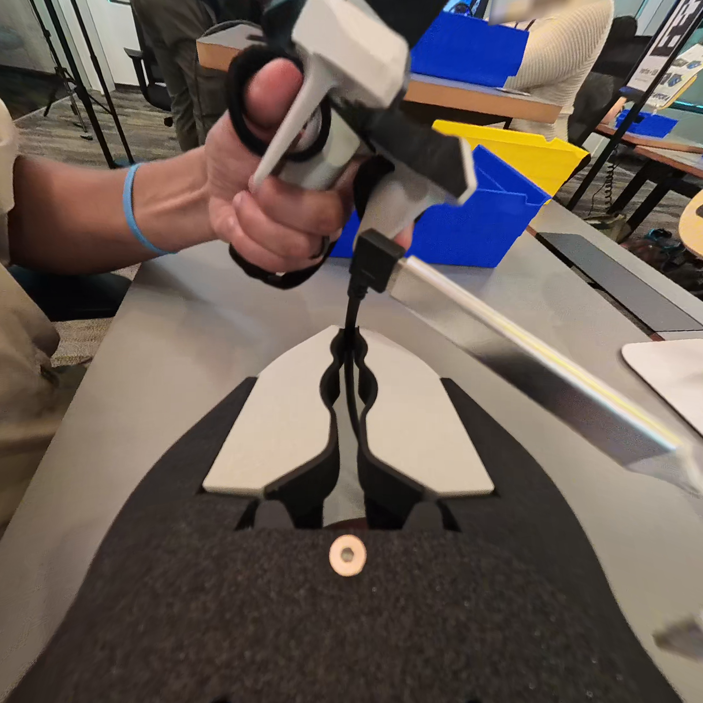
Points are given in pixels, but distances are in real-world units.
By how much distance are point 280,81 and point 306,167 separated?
0.044 metres

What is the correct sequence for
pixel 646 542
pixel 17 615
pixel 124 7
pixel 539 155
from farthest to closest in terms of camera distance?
pixel 124 7
pixel 539 155
pixel 646 542
pixel 17 615

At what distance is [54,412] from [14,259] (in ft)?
0.510

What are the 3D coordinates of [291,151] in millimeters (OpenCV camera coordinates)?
(-30, -99, 146)

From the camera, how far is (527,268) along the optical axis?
437mm

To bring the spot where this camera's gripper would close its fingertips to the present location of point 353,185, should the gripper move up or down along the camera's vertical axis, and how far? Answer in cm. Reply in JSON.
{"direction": "up", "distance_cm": 8.1}

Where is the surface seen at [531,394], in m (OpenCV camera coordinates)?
(0.056, 0.013, 0.092)

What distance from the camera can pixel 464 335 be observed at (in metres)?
0.095

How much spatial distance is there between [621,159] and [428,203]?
3.868 meters

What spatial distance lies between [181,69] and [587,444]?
1.971 metres

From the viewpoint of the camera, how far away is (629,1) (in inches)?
147.71

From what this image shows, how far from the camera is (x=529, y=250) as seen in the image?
1.568ft

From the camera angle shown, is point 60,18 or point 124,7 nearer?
point 60,18

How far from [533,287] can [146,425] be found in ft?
1.496

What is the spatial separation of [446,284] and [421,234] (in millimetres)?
303

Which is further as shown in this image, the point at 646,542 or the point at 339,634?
the point at 646,542

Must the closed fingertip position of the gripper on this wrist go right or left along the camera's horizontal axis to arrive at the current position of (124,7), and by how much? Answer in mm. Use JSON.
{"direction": "left", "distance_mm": 2423}

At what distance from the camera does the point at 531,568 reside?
5.1 centimetres

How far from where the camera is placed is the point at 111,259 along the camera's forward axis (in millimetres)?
274

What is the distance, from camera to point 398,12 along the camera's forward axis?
0.515ft

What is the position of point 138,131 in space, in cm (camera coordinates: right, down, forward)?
(-195.1, -201.5, 269.8)

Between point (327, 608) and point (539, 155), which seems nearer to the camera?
point (327, 608)

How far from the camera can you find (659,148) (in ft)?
6.463

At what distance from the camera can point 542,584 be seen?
0.151 feet

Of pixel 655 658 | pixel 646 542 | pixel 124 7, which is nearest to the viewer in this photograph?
pixel 655 658

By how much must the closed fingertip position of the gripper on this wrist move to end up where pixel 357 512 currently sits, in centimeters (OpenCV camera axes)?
(0.4, 11.1, 4.2)

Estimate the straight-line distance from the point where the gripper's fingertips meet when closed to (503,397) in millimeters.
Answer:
190
